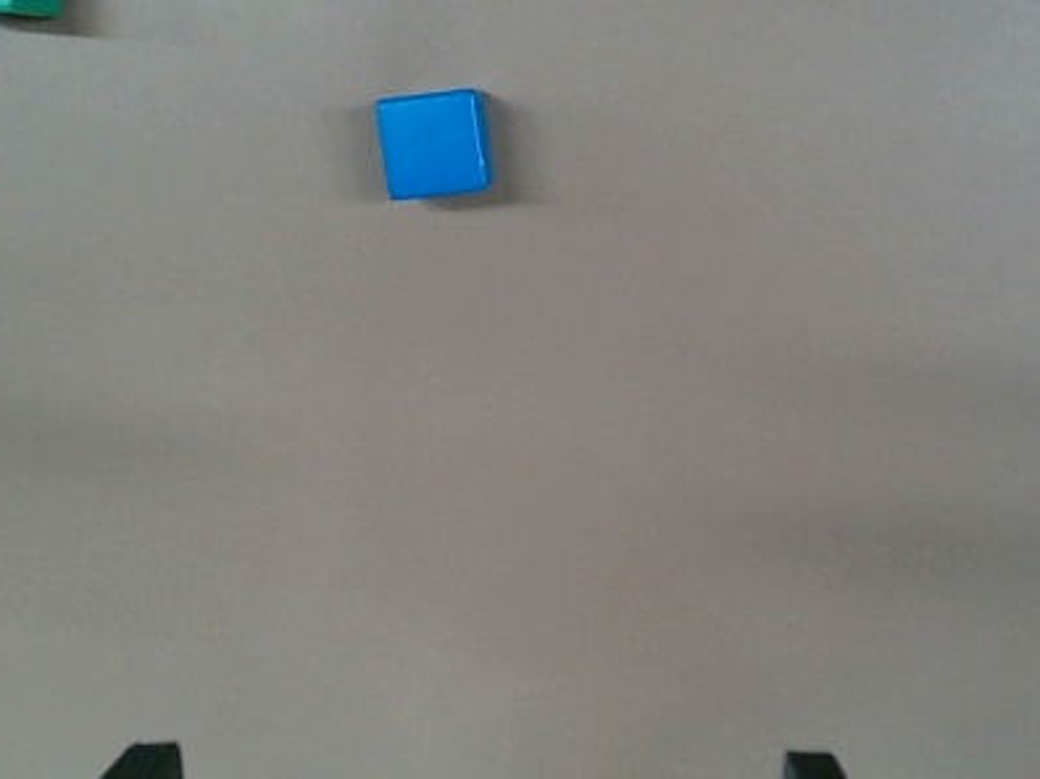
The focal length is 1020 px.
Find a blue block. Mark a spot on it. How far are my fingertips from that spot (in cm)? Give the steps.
Where the fingertips would meet: pixel (495, 775), depth ≈ 16.4 cm
Blue block: pixel (435, 135), depth ≈ 50.5 cm
Ahead = object depth - fingertip depth = 50.5 - 16.4 = 34.1 cm
Right of the fingertips ≈ -5.2 cm
Down from the fingertips ≈ -19.3 cm
Straight-line distance = √(ahead² + right² + down²) = √(34.1² + (-5.2)² + (-19.3)²) = 39.5 cm
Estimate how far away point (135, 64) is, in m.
0.542
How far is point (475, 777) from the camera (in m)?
0.670
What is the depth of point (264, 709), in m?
0.659
